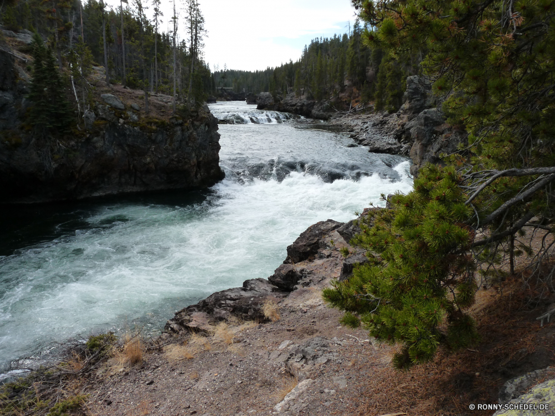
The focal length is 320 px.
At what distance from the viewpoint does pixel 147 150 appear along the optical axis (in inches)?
861

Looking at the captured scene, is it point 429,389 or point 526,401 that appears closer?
point 526,401

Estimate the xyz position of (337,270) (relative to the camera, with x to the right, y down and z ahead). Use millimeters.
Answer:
(1844, 1912, 9844)

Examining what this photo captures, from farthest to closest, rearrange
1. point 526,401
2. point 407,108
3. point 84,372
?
point 407,108 → point 84,372 → point 526,401

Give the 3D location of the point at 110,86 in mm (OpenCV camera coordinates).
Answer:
(-13893, -10069, 26688)

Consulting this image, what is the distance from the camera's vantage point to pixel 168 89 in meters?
32.2

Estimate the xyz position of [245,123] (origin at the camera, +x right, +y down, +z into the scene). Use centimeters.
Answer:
(-537, -1416, 5412)

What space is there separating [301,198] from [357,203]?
3714 millimetres

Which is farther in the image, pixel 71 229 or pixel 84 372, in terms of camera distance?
pixel 71 229

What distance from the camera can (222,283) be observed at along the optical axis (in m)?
11.9

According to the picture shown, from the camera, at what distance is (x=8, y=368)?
25.0ft

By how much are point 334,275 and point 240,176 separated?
688 inches

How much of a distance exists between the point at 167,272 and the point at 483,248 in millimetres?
11181

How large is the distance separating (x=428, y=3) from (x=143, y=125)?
2098 centimetres

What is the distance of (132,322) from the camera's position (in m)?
9.50

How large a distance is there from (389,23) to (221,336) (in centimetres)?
721

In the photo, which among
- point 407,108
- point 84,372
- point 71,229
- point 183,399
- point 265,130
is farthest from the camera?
point 265,130

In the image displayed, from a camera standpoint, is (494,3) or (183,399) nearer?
(494,3)

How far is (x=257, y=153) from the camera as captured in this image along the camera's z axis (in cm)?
2984

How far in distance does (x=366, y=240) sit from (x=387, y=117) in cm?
4518

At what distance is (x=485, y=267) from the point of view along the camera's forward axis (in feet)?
21.4

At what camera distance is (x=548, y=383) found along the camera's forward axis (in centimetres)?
302

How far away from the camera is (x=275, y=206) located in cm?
2041
